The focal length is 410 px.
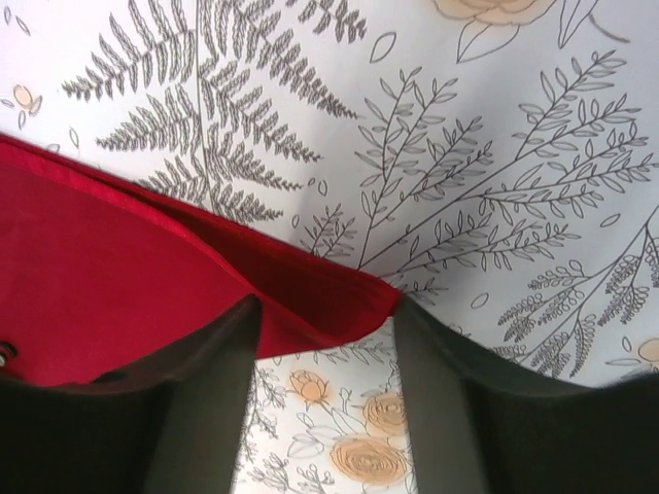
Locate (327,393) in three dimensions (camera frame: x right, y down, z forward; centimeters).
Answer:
(-0.1, 6.6, 18.7)

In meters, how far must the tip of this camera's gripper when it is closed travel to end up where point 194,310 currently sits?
0.064

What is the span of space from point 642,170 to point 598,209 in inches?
0.57

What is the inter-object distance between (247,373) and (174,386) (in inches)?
2.31

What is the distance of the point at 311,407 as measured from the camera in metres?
0.194

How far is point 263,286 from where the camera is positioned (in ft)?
0.512

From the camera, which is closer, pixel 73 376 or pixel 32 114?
pixel 32 114

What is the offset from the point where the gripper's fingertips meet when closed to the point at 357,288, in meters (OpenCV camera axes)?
(0.012, -0.005, 0.001)

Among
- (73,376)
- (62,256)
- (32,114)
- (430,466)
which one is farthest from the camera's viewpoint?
(73,376)

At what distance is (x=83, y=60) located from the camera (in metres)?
0.133

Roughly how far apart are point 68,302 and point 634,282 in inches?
9.14

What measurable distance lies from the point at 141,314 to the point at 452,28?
168 mm

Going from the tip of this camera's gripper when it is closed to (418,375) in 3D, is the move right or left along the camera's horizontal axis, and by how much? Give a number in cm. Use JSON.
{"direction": "right", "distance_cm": 2.5}

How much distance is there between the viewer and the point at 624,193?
4.56 inches

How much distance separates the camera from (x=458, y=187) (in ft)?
0.413

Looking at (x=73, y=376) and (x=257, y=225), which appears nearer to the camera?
(x=257, y=225)

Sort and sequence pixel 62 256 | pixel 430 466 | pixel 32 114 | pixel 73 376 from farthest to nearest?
pixel 73 376 > pixel 62 256 > pixel 32 114 > pixel 430 466

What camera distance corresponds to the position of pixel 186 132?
137 mm

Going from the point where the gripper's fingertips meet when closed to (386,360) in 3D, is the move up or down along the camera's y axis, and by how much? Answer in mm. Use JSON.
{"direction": "down", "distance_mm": 26}

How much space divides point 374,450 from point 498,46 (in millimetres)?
181

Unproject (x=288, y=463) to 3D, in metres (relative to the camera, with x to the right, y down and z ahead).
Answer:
(-0.023, 0.118, 0.223)

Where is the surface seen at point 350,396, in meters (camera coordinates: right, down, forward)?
(0.009, 0.066, 0.184)

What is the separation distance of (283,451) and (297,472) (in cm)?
1.9

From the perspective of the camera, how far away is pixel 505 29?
0.103 m

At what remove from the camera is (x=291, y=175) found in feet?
0.448

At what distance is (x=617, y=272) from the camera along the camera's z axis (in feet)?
0.419

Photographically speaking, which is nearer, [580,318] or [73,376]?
[580,318]
